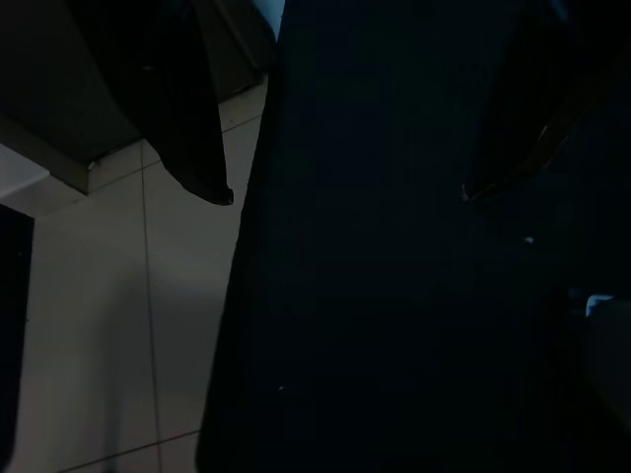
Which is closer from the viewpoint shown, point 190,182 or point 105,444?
point 190,182

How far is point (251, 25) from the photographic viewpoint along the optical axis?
2.969 ft

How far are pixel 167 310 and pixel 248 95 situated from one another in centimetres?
55.6

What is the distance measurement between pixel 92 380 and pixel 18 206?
503mm

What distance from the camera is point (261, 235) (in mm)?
782

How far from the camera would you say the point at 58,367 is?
33.05 inches

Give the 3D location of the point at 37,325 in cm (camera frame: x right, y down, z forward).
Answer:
(-64.1, 18.1, 89.7)

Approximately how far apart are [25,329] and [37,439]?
0.825ft

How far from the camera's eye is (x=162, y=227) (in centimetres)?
87.6

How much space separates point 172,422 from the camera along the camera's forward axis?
717 mm

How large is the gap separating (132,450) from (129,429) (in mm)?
39

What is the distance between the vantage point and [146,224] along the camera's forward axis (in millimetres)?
894

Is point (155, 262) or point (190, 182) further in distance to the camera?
point (155, 262)

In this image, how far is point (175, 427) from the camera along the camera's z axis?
2.328ft

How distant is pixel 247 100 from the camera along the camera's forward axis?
3.194 ft

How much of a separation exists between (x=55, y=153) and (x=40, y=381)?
532mm

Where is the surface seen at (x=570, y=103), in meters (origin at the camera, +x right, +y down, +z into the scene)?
(0.044, -0.025, 0.068)

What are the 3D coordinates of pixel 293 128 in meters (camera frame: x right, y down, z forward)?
(-0.052, -0.255, 0.852)

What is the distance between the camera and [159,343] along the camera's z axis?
0.78 metres

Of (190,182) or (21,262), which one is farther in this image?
(21,262)

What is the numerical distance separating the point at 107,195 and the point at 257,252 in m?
0.47
